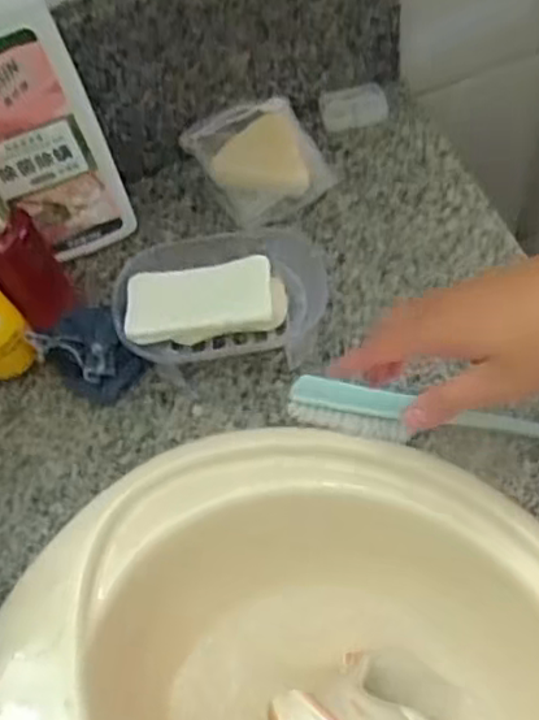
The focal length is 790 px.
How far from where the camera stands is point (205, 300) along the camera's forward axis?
58.0cm

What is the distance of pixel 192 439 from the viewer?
589 millimetres

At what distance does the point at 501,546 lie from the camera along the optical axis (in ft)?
1.715

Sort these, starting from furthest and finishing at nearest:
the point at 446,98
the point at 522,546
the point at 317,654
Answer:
the point at 446,98 > the point at 317,654 > the point at 522,546

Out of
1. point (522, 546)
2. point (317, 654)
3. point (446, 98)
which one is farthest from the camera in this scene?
point (446, 98)

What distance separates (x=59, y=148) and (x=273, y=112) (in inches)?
7.28

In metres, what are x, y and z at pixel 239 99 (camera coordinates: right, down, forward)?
(-0.020, -0.208, 0.698)

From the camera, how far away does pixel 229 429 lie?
0.602 meters

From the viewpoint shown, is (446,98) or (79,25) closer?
(79,25)

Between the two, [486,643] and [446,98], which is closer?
[486,643]

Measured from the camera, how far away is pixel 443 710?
55.9 centimetres

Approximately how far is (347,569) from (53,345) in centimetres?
26.7

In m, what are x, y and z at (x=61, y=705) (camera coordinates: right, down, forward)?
(-0.131, 0.221, 0.496)

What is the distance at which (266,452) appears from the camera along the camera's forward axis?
0.570 meters

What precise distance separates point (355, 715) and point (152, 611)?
16.3cm

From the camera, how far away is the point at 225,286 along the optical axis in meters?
0.585

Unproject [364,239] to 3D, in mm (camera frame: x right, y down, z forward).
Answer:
(80, -93, 661)

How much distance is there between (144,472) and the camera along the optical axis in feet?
1.884

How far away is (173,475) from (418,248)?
26.7 cm

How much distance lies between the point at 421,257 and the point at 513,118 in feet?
1.077

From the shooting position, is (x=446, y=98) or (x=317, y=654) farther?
(x=446, y=98)

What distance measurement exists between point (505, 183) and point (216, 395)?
1.748ft

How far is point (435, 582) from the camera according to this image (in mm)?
557
